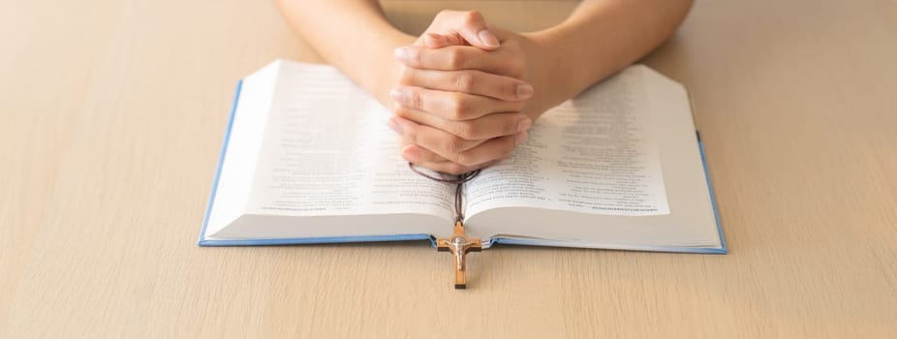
> What's the difference between how far point [769, 95] is and how far the open bible located at [512, 200] is from the camera? No need to be exact.
approximately 12 centimetres
> Estimate the camera's range to the cross pendant located at [459, 251]. No need to be exact.
approximately 75 centimetres
> Give me the range from the camera to point [184, 132]. No need to be exact.
approximately 84 centimetres
> Estimate how far from the lens point [318, 229] is. No need to be exact.
approximately 76 centimetres
> Work out how far point [739, 279] is from the camera's viewpoint. No need to be exact.
approximately 74 centimetres
> What is the distance between the open bible located at [512, 200] and the cross pendant located at [459, 251], measured point to point? No need to be exact.
approximately 5 centimetres
> Point [739, 279] to point [184, 132], how far? No need to be exact.
approximately 39 centimetres
